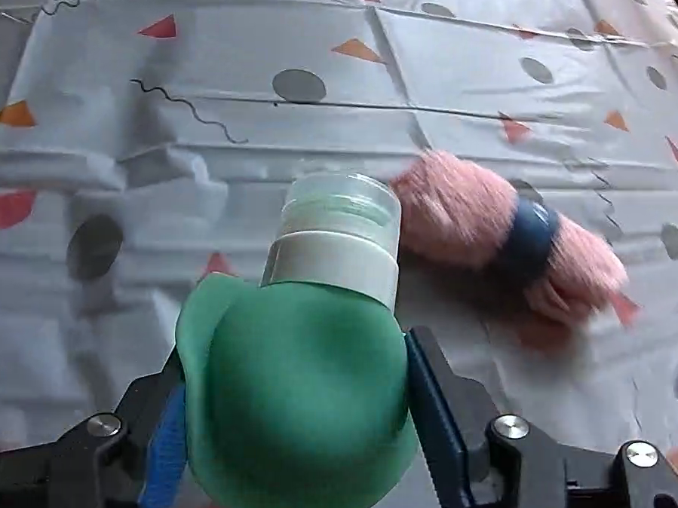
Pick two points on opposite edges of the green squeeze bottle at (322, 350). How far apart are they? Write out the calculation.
True size ≈ 5.2 cm
Edges: (181, 361), (405, 345)
Apparent size = sqrt((405 - 181)^2 + (361 - 345)^2) = 225 px
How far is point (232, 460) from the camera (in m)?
0.090
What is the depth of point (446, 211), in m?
0.191
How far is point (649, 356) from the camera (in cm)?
20.7
